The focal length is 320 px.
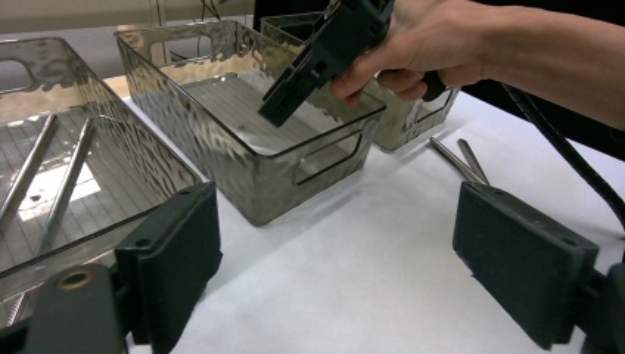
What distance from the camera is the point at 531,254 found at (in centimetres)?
6.8

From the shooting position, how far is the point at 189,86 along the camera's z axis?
425 millimetres

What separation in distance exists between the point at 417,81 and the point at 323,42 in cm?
9.0

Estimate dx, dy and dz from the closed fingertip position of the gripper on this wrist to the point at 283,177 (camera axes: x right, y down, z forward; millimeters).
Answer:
(-32, -7, 135)

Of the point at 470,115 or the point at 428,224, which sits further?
the point at 470,115

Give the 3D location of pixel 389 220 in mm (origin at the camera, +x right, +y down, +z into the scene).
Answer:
(73, 40, 301)

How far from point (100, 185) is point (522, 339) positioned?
1.168 ft

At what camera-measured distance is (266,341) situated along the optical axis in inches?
8.02

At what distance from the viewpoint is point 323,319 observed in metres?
0.220

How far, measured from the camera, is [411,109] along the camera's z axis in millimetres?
350

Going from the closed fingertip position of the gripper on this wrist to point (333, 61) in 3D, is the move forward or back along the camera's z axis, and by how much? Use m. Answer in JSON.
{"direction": "forward", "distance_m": 0.106}

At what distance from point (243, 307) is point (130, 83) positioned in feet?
0.966

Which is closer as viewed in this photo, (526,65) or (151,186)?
(526,65)

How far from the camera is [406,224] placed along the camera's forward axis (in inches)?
11.80

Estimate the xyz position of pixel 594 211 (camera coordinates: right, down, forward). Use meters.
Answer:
(0.322, 0.039, 0.363)

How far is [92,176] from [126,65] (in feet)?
0.468

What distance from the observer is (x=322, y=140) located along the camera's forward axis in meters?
0.254

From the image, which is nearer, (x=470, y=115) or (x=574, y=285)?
(x=574, y=285)

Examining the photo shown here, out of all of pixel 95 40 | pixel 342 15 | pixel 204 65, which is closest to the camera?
pixel 342 15

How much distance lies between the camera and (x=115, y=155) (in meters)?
0.303

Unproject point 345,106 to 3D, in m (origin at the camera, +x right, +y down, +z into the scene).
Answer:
(0.036, -0.076, 0.346)

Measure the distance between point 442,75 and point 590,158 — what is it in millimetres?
348

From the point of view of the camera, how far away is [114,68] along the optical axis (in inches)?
53.57

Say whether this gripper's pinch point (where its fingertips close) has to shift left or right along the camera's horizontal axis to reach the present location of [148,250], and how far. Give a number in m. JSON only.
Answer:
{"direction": "left", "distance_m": 0.042}

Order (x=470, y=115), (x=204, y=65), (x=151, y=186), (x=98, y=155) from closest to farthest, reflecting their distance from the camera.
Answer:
1. (x=151, y=186)
2. (x=98, y=155)
3. (x=204, y=65)
4. (x=470, y=115)

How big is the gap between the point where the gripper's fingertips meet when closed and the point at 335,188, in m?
0.210

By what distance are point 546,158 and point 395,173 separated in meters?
0.240
